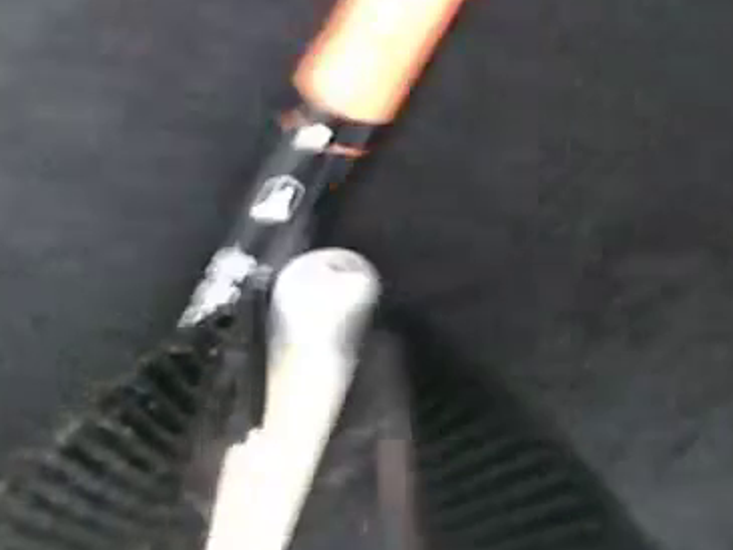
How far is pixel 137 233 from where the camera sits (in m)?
0.122

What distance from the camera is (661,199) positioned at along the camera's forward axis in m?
0.119

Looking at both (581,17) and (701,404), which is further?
(701,404)

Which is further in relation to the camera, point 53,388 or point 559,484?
point 53,388

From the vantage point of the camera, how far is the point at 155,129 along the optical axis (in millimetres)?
112

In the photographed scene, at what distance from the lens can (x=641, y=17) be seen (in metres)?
0.103

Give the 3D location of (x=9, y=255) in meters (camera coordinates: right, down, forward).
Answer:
(-0.049, -0.003, 0.124)

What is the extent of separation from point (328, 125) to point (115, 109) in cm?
2.7

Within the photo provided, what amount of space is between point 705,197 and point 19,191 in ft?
0.293

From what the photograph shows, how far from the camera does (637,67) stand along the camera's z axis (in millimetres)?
107

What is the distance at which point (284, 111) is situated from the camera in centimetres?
11.0

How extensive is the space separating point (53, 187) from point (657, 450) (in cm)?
10.0

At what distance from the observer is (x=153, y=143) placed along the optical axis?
11.3 cm

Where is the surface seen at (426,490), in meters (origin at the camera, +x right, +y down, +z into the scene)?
(0.006, 0.022, 0.098)

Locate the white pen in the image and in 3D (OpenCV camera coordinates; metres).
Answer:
(256, 496), at (-0.017, 0.034, 0.142)

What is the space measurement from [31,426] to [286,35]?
0.080 m

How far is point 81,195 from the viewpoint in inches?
4.66
